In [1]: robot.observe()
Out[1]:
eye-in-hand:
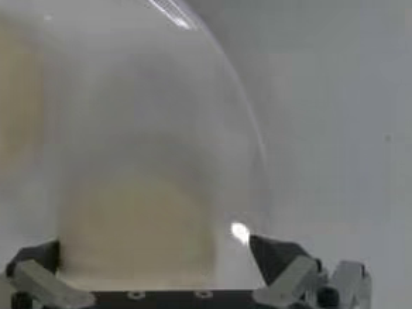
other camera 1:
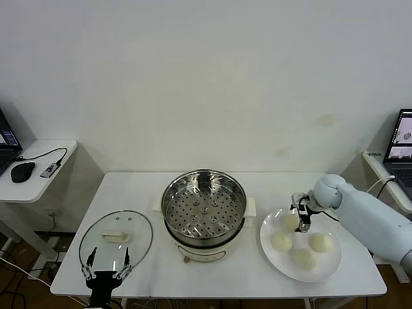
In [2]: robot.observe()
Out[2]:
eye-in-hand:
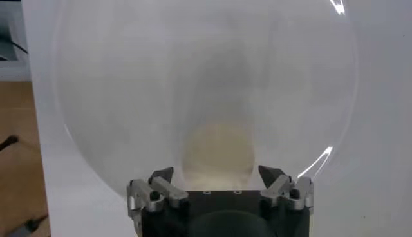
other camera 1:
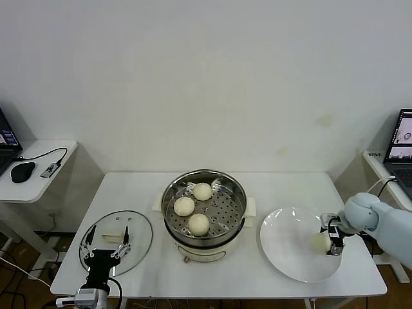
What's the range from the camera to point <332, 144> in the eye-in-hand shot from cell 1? around 28.9 cm
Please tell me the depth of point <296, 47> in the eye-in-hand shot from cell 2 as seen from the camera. around 24.1 cm
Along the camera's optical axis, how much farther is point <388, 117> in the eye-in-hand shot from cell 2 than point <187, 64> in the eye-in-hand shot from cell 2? around 5.1 cm
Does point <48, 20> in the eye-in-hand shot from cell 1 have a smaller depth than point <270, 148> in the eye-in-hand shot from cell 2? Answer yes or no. yes
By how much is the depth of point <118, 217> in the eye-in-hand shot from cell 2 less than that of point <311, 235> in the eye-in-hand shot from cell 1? 4.7 cm
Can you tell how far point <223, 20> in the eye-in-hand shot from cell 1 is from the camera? around 25.9 cm
